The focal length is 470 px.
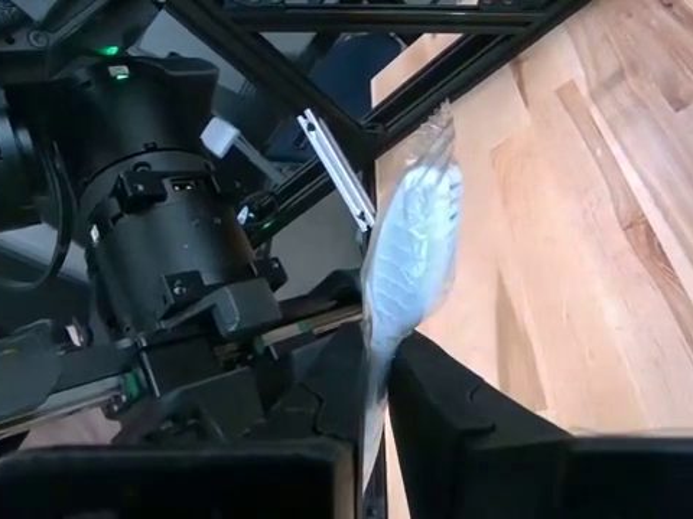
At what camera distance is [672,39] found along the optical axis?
35.3 centimetres

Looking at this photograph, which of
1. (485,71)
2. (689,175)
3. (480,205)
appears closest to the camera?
(689,175)

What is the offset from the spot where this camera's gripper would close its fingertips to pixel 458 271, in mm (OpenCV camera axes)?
(87, -8, 289)

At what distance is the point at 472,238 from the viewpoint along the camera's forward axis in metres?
0.405

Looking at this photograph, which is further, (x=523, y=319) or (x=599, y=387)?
(x=523, y=319)

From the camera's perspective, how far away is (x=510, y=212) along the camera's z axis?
0.388m

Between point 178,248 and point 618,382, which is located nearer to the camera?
point 178,248

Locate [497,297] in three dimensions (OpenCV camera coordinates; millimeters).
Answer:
(115, 29, 358)

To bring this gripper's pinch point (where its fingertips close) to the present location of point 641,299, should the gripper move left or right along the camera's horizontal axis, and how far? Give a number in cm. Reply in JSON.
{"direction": "right", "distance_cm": 16.9}

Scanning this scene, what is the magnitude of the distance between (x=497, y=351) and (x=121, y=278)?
0.262 metres

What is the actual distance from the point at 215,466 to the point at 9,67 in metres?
0.188

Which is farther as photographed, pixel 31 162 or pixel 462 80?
pixel 462 80

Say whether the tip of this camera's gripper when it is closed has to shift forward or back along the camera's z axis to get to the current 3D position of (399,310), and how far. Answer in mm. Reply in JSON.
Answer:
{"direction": "back", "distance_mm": 19}

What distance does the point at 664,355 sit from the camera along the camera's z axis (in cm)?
26.0

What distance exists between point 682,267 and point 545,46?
0.910 ft

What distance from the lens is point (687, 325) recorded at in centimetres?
25.9

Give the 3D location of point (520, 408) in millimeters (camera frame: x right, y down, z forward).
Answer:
(24, 21, 66)

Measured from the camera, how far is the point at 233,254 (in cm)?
17.0

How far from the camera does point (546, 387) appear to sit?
29.9cm

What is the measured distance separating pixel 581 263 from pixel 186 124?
0.268 m

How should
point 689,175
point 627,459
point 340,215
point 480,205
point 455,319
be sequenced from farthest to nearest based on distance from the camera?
point 340,215 → point 480,205 → point 455,319 → point 689,175 → point 627,459

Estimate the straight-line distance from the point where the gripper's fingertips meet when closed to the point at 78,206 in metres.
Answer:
0.135

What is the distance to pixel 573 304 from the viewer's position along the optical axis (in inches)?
12.27

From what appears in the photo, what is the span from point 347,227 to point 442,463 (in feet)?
1.670

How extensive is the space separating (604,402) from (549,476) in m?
0.274

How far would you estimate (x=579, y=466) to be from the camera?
35 mm

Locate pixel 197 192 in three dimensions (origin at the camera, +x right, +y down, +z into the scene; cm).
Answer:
(-5.6, -2.5, 17.4)
